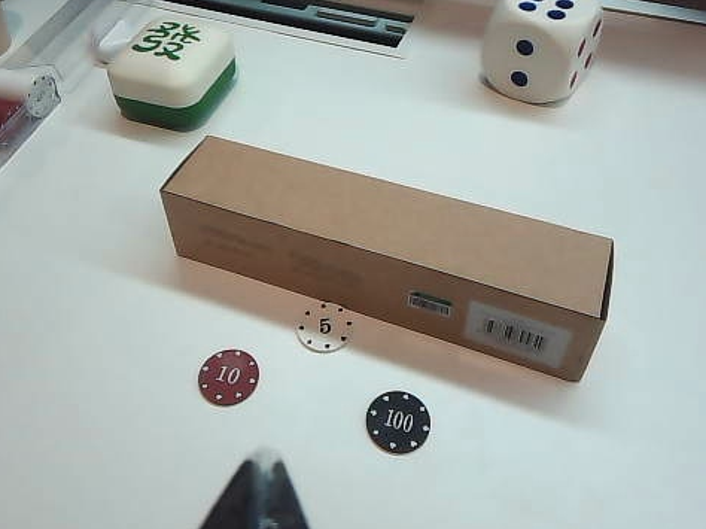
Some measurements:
Operator: How far across, left or right, is the box at column 511, row 286 from the jaws? Round it.
Robot: About 0.11 metres right, I think.
Operator: Find: distance between gripper tips and the dark red chip at column 230, row 373. Round it.
Robot: Estimated at 0.35 metres.
Operator: Left of the end effector or right of it, where's the black chip at column 398, row 417?
Robot: From what I can see, right.
Operator: In gripper-forward terms, how far away is the box at column 511, row 286 from the tips? Round it.
Robot: That'd be 0.25 metres.
Operator: What is the projected distance from the fingertips to the black chip at column 398, row 417 along the approach direction? Round it.
Robot: Approximately 0.22 metres.
